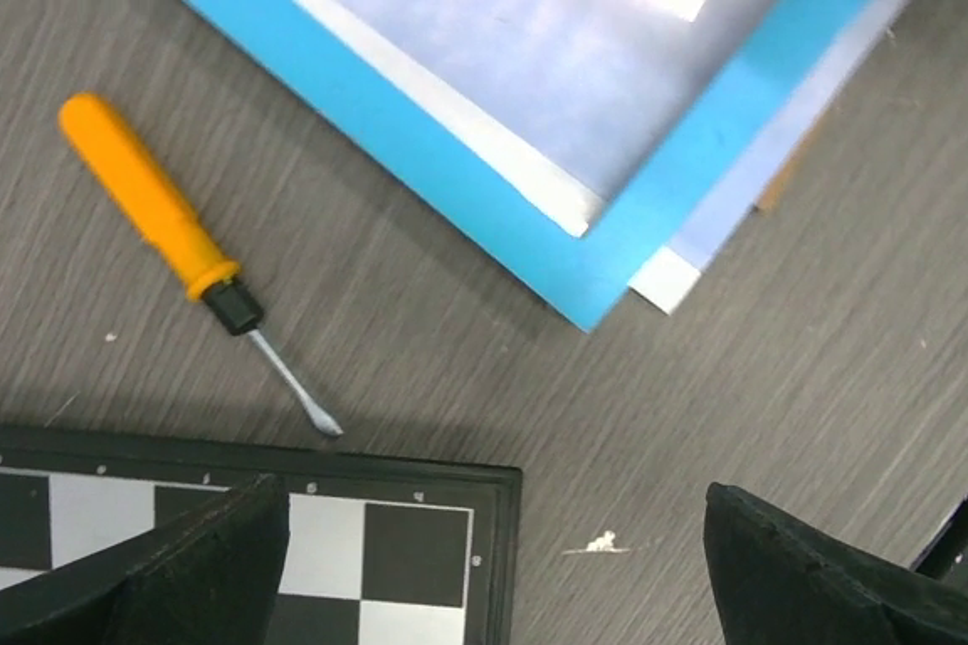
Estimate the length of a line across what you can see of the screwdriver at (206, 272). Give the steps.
Real size ≈ 13.3 cm
Edge pixels: (70, 100), (334, 435)
Size in the image = sqrt((334 - 70)^2 + (435 - 100)^2) = 427 px
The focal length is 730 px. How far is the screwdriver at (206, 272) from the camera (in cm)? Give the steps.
Distance = focal length * real size / size in the image = 730 * 13.3 / 427 = 22.7 cm
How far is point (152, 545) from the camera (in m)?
0.105
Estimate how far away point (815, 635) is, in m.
0.097
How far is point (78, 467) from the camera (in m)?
0.242
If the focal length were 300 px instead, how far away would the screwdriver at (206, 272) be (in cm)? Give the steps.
Distance = focal length * real size / size in the image = 300 * 13.3 / 427 = 9.3 cm
